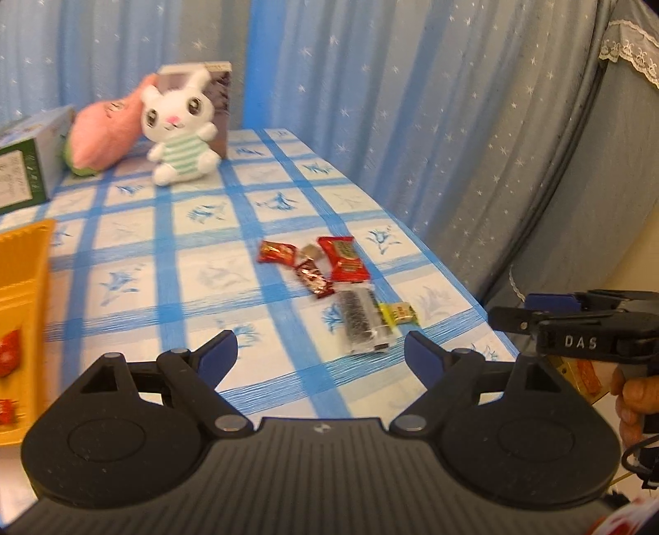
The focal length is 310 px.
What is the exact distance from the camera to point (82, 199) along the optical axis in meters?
0.40

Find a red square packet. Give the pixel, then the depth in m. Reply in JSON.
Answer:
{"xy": [344, 259], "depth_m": 0.355}

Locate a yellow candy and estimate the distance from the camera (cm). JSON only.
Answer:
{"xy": [398, 313], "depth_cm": 32.4}

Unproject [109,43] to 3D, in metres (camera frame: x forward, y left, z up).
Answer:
(0.481, 0.531, 0.543)

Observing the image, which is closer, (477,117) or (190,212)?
(190,212)

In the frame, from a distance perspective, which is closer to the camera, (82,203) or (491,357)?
(491,357)

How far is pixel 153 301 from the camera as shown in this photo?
0.29 metres

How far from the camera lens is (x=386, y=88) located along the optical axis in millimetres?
700

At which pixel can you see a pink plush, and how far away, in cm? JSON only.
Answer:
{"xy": [105, 136], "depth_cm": 41.8}

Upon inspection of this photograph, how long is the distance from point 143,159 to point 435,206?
94.1 cm

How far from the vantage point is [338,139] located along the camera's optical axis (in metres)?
0.81

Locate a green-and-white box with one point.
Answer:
[30, 164]

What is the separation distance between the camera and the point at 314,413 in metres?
0.24

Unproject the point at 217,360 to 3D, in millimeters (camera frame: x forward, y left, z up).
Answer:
(111, 40, -39)

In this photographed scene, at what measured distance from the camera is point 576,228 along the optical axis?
2.558 ft

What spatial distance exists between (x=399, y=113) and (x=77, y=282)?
31.73 inches

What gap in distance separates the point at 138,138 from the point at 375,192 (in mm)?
675

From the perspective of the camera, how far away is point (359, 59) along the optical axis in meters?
0.66

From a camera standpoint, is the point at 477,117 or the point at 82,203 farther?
the point at 477,117

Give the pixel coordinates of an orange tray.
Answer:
[26,283]

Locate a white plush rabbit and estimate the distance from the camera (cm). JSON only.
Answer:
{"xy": [181, 127], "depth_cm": 41.9}

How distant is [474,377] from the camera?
0.249 ft

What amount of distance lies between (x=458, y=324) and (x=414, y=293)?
68 millimetres
